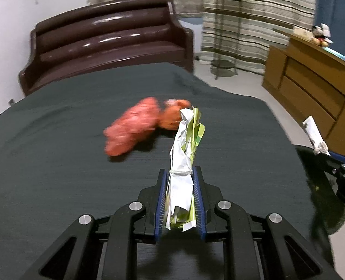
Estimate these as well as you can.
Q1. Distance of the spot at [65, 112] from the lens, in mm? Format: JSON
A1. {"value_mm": 268}

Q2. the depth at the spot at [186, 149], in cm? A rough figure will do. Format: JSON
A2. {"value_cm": 12}

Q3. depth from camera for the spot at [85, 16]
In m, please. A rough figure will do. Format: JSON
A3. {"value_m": 1.28}

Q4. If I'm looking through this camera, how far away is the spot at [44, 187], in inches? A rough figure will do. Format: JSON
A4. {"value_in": 6}

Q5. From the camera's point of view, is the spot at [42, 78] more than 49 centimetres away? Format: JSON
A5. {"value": true}

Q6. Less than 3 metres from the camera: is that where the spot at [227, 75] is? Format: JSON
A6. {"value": true}

